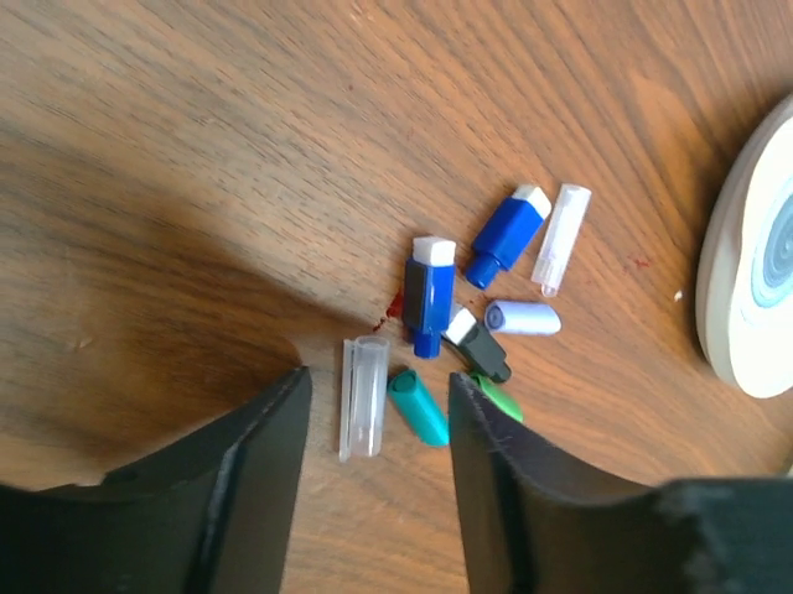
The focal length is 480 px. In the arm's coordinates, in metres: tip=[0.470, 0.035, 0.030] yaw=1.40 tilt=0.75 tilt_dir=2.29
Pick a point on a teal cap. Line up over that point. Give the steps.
Teal cap: pixel (419, 405)
Spot straight below the gripper: (366, 371)
Offset right in the picture ≈ 0.020 m
Offset up in the picture ≈ -0.017 m
Picture right, in the arm's axes = (cos(yaw), sin(yaw)) = (cos(1.40), sin(1.40)) = (0.170, 0.985)
Picture up, in the arm's axes = (-sin(yaw), cos(yaw)) = (-0.985, 0.170)
Move = offset right × picture right + offset up × picture up = 0.020 × (0.170, 0.985) + (-0.017) × (-0.985, 0.170) = (0.020, 0.017) m
New position = tip + move = (0.470, 0.035) + (0.020, 0.017) = (0.490, 0.052) m
Distance to move = √(0.020² + 0.017²) = 0.026 m
Lined up before the move (within 0.02 m)? 0.026 ≥ 0.02, so no
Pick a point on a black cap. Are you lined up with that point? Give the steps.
Black cap: pixel (478, 344)
Spot straight below the gripper: (366, 371)
Offset right in the picture ≈ 0.042 m
Offset up in the picture ≈ 0.002 m
Picture right, in the arm's axes = (cos(yaw), sin(yaw)) = (cos(1.40), sin(1.40)) = (0.170, 0.985)
Picture up, in the arm's axes = (-sin(yaw), cos(yaw)) = (-0.985, 0.170)
Move = offset right × picture right + offset up × picture up = 0.042 × (0.170, 0.985) + 0.002 × (-0.985, 0.170) = (0.005, 0.042) m
New position = tip + move = (0.470, 0.035) + (0.005, 0.042) = (0.475, 0.077) m
Distance to move = √(0.005² + 0.042²) = 0.042 m
Lined up (within 0.02 m)? 0.042 ≥ 0.02, so no
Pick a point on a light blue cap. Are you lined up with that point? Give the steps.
Light blue cap: pixel (522, 319)
Spot straight below the gripper: (366, 371)
Offset right in the picture ≈ 0.065 m
Offset up in the picture ≈ 0.007 m
Picture right, in the arm's axes = (cos(yaw), sin(yaw)) = (cos(1.40), sin(1.40)) = (0.170, 0.985)
Picture up, in the arm's axes = (-sin(yaw), cos(yaw)) = (-0.985, 0.170)
Move = offset right × picture right + offset up × picture up = 0.065 × (0.170, 0.985) + 0.007 × (-0.985, 0.170) = (0.004, 0.065) m
New position = tip + move = (0.470, 0.035) + (0.004, 0.065) = (0.474, 0.100) m
Distance to move = √(0.004² + 0.065²) = 0.065 m
Lined up (within 0.02 m)? 0.065 ≥ 0.02, so no
